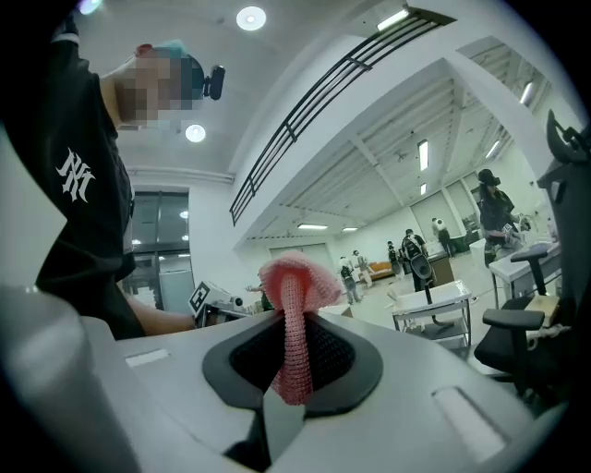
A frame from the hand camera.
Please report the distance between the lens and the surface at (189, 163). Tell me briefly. In camera coordinates, the surface at (189, 163) has a depth of 3.6 m.
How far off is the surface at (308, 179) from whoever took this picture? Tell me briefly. Along the camera's viewing axis, the surface at (308, 179) is 2.6 m out.
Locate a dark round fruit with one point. I can't tell, because I don't see any dark round fruit.
